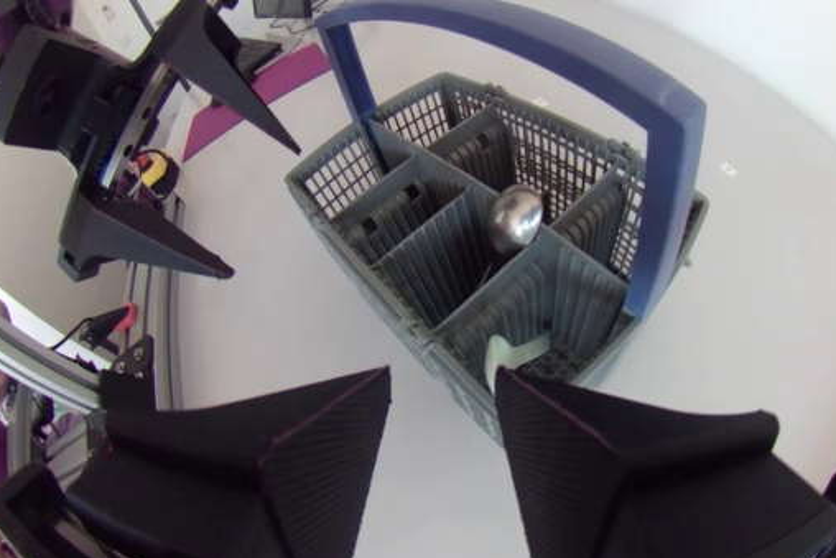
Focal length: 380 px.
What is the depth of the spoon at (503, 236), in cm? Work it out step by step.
True span ~ 2.3 cm
Opposite edges: (487, 234), (533, 241)
Apparent span = sqrt((533 - 487)**2 + (241 - 234)**2) = 47 px
Distance from the camera = focal length * true span / apparent span = 380 * 2.3 / 47 = 18.6 cm
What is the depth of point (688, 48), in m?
0.441
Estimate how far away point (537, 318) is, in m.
0.207
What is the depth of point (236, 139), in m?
0.550
